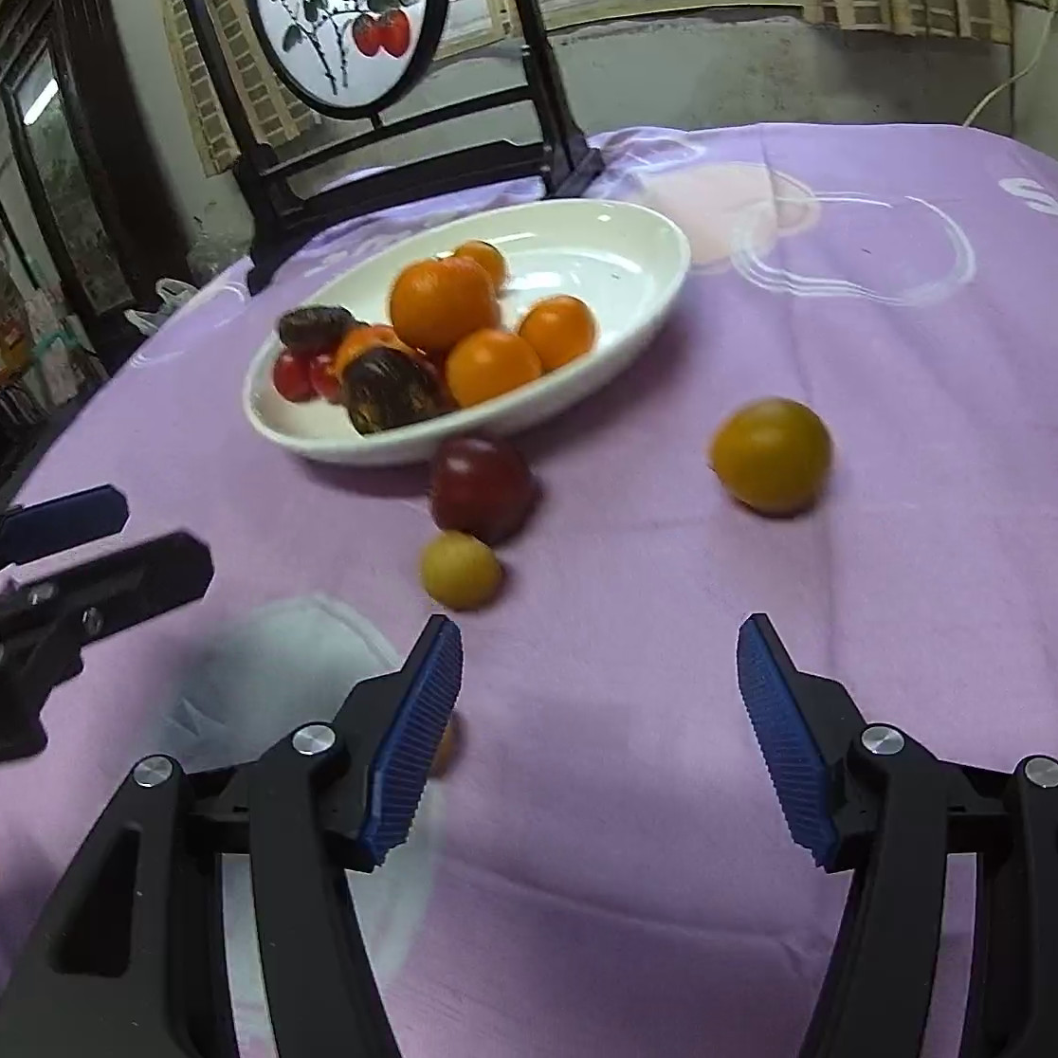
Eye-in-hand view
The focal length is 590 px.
Which way in the image would the orange-yellow fruit near (772, 454) need to slide to cover the dark red fruit near (483, 487), left or right?
A) right B) left
B
Counting the dark red fruit near (483, 487) and the orange-yellow fruit near (772, 454), how many lie further left in the image than the orange-yellow fruit near (772, 454): one or none?
A) one B) none
A
